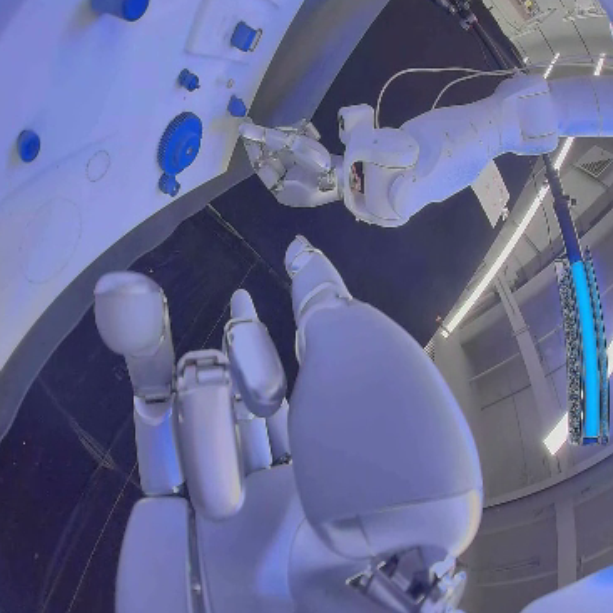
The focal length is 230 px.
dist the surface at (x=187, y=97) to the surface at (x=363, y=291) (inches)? 38.1 inches
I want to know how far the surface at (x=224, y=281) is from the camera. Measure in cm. 87.0 centimeters
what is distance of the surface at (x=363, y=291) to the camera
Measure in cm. 105.6 centimeters
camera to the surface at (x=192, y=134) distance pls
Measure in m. 0.203 meters
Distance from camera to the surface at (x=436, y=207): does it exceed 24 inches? yep
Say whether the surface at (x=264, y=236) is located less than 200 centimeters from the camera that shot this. yep
